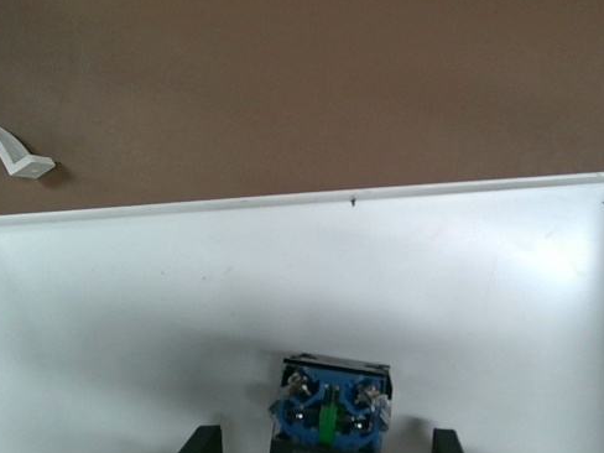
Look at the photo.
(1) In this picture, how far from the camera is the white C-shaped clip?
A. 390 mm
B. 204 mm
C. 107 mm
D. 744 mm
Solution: A
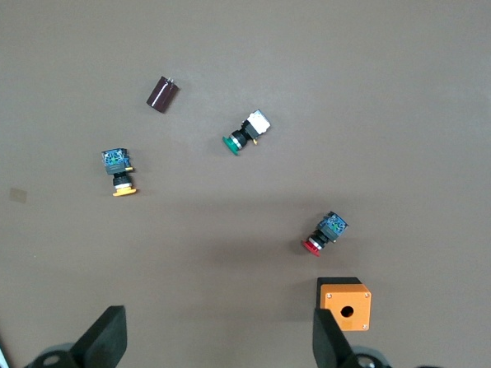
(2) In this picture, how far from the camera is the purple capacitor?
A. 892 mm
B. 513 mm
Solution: B
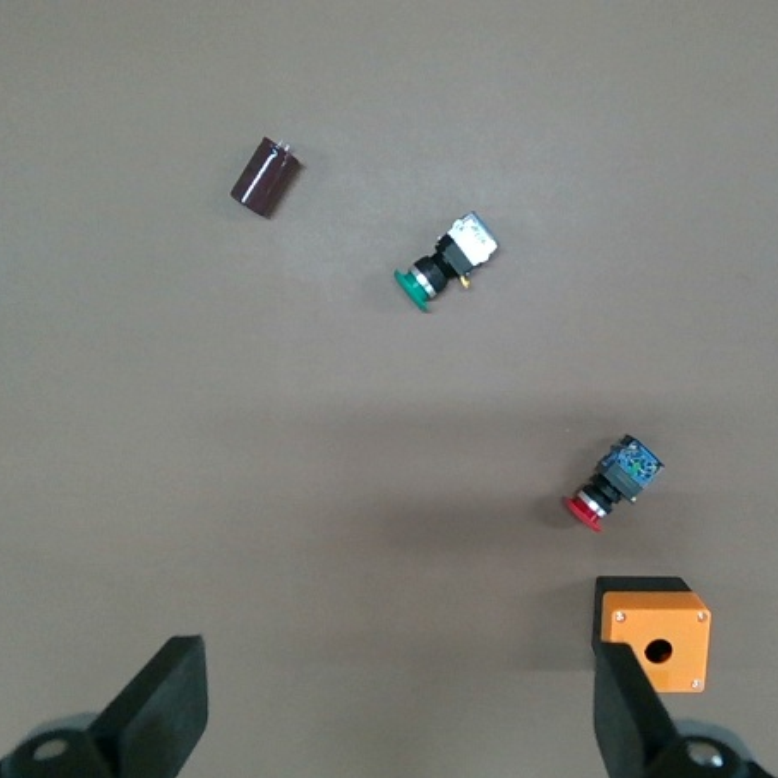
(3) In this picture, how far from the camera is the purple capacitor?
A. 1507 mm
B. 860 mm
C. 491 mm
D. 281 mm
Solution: C
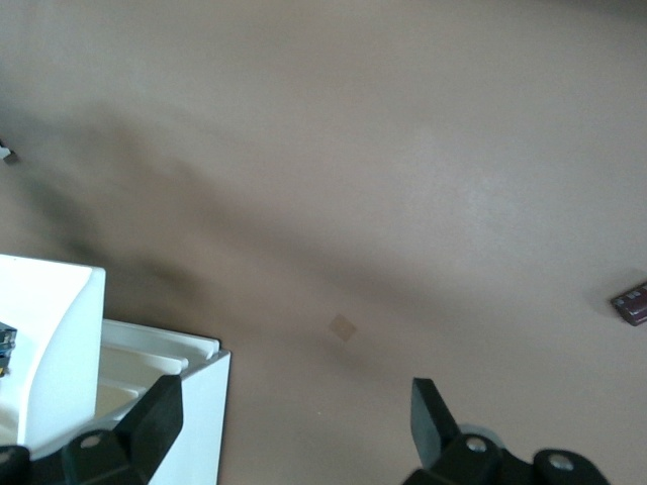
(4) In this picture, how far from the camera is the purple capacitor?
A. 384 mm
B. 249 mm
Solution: A
